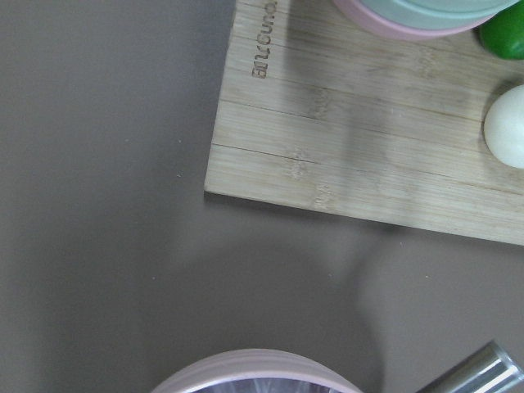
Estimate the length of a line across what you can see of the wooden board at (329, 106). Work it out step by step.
Real size: about 19.6 cm
Edges: (222, 88), (482, 133)
Apparent size = sqrt((482 - 222)^2 + (133 - 88)^2) = 264 px
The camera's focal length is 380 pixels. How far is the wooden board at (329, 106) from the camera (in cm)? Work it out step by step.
Distance = focal length * real size / apparent size = 380 * 19.6 / 264 = 28.2 cm
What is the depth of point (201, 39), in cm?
27.0
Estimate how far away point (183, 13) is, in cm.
26.8
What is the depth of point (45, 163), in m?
0.268
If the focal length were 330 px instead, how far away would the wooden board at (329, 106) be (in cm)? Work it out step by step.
Distance = focal length * real size / apparent size = 330 * 19.6 / 264 = 24.5 cm
